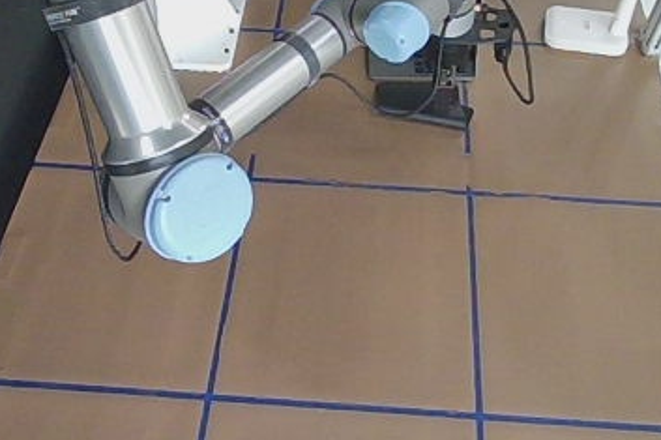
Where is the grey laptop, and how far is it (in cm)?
(448, 55), 104.3 cm
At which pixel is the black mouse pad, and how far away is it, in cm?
(444, 105), 109.9 cm
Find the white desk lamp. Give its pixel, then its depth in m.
(562, 27), 1.455 m
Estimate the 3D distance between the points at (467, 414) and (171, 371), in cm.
44.5
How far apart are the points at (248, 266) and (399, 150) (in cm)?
36.4
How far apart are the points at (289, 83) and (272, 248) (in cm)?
34.8
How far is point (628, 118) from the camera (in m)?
1.341
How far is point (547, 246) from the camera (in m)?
1.171
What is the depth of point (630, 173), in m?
1.267
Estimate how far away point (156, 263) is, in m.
1.153
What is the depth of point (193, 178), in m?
0.676
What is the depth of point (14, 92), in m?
1.374
